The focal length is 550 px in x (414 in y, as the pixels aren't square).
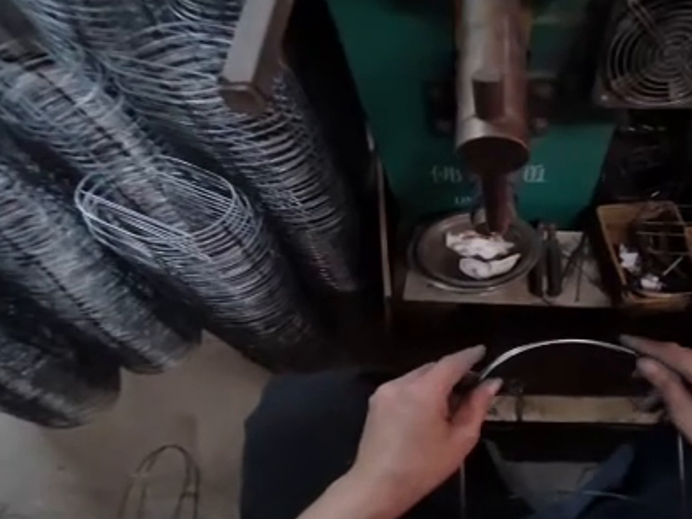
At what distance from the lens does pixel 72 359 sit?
1.141 metres

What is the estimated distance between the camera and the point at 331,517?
0.325m

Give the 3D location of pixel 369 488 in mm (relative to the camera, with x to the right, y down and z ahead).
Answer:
(15, 179, 329)

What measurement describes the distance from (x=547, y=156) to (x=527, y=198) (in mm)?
122

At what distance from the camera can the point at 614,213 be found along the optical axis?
0.859 metres

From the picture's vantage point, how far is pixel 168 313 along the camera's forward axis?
3.611 feet

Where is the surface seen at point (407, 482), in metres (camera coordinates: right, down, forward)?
(0.038, 0.178, 0.329)

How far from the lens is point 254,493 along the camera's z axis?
0.466 meters

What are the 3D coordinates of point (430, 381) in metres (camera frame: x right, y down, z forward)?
(0.055, 0.106, 0.357)

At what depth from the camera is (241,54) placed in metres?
0.448

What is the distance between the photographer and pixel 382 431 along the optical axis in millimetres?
347

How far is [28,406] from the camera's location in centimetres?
114.7

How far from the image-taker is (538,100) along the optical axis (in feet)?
2.188
